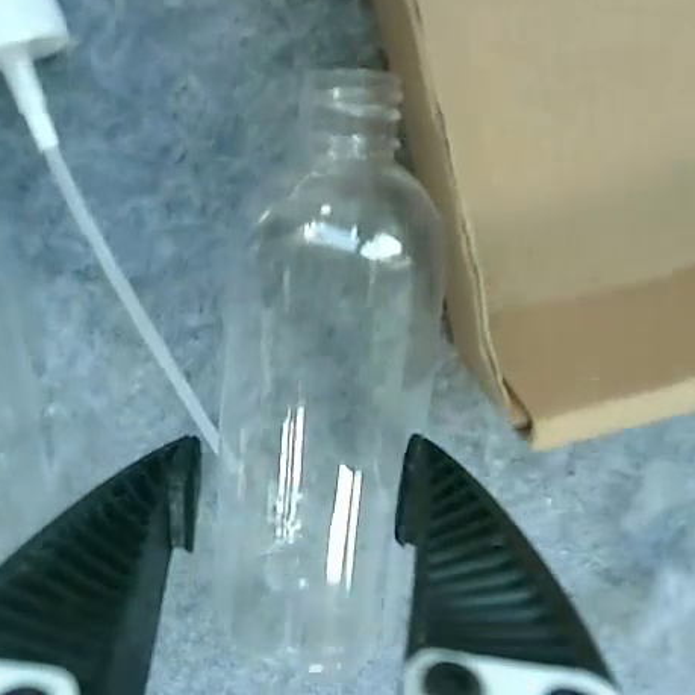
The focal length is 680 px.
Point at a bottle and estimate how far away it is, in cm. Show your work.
Pixel: (333, 349)
Opposite edges: (315, 664), (348, 69)
Size in the image = √((348 − 315)² + (664 − 69)²) = 596 px
True size ≈ 15.0 cm
Depth = focal length × true size ÷ size in the image = 680 × 15.0 ÷ 596 = 17.1 cm
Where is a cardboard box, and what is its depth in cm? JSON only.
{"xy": [554, 150], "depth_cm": 14.4}
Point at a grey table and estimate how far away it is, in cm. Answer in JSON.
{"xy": [660, 576], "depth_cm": 17.5}
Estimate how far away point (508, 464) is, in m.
0.166
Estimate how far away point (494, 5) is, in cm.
13.6
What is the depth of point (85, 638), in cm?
8.2
